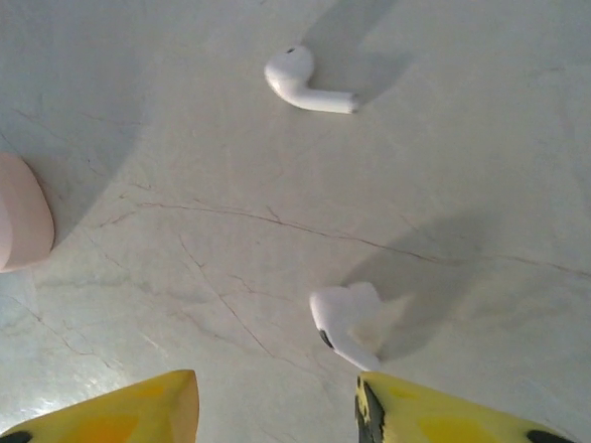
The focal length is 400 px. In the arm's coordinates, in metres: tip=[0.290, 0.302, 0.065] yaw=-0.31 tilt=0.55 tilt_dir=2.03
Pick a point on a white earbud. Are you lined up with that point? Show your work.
White earbud: pixel (290, 67)
Going straight down, the gripper lands at: (328, 338)
Gap right in the image ≈ -0.011 m
Gap up in the image ≈ 0.089 m
Image right, in the arm's axes = (cos(yaw), sin(yaw)) = (cos(-0.31), sin(-0.31)) = (0.952, -0.305)
Image up, in the arm's axes = (-sin(yaw), cos(yaw)) = (0.305, 0.952)
Move = gap right * image right + gap up * image up = -0.011 * (0.952, -0.305) + 0.089 * (0.305, 0.952) = (0.017, 0.088) m
Target = tip + move = (0.290, 0.302) + (0.017, 0.088) = (0.307, 0.390) m
Distance to move = sqrt(0.017^2 + 0.088^2) = 0.090 m
Lined up (within 0.02 m)? 0.090 >= 0.02, so no
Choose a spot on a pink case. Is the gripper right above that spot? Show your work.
Pink case: pixel (4, 226)
Going straight down, the gripper lands at: (328, 338)
Gap right in the image ≈ -0.142 m
Gap up in the image ≈ 0.039 m
Image right, in the arm's axes = (cos(yaw), sin(yaw)) = (cos(-0.31), sin(-0.31)) = (0.952, -0.305)
Image up, in the arm's axes = (-sin(yaw), cos(yaw)) = (0.305, 0.952)
Move = gap right * image right + gap up * image up = -0.142 * (0.952, -0.305) + 0.039 * (0.305, 0.952) = (-0.123, 0.080) m
Target = tip + move = (0.290, 0.302) + (-0.123, 0.080) = (0.167, 0.382) m
Distance to move = sqrt((-0.123)^2 + 0.080^2) = 0.147 m
Lined up (within 0.02 m)? 0.147 >= 0.02, so no
